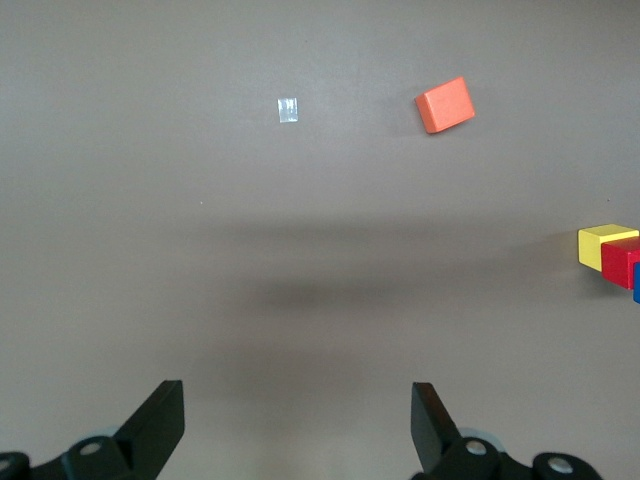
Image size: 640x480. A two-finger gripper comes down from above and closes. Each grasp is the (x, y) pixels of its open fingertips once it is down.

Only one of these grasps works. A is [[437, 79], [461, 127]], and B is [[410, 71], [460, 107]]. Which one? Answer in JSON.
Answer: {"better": "A", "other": "finger_hits_object"}

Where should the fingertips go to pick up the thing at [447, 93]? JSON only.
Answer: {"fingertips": [[411, 89], [468, 127]]}

